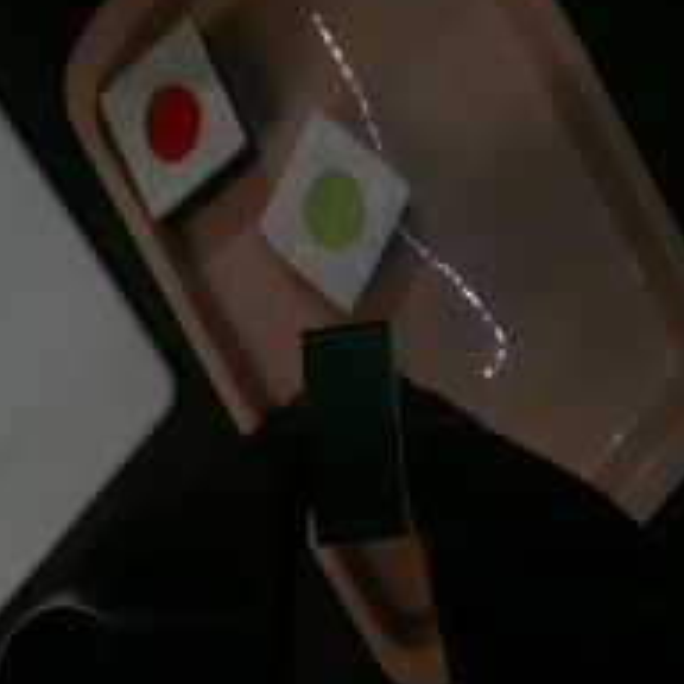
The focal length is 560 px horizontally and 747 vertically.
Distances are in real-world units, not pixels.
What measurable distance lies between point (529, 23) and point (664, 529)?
0.460ft

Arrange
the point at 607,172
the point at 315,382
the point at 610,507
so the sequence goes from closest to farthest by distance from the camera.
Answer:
the point at 610,507 → the point at 315,382 → the point at 607,172

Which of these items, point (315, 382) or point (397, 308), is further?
point (397, 308)

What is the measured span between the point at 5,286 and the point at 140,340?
0.174ft

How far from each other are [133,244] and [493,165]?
129mm

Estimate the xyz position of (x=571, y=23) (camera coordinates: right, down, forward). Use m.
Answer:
(0.079, -0.082, 0.193)

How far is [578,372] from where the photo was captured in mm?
196

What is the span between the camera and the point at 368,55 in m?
0.194

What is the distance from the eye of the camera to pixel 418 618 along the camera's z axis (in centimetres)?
20.1

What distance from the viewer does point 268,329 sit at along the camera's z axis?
0.199 m

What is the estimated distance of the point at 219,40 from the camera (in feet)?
0.641

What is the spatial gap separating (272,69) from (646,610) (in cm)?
17.0

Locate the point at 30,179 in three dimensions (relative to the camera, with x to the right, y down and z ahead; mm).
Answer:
(-113, -44, 199)

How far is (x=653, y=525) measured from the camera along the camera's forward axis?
19.9 cm

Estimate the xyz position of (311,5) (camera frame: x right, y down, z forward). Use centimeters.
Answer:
(-1.1, -8.8, 19.4)

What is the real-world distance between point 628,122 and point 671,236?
3.3 cm

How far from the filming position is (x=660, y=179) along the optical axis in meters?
0.194

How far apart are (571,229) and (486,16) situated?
0.205ft

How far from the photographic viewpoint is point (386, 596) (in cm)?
20.1

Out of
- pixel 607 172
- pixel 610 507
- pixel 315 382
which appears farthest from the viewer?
pixel 607 172

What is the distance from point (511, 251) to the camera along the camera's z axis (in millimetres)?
196

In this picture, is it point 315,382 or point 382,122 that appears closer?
point 315,382

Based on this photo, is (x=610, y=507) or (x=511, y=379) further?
(x=511, y=379)
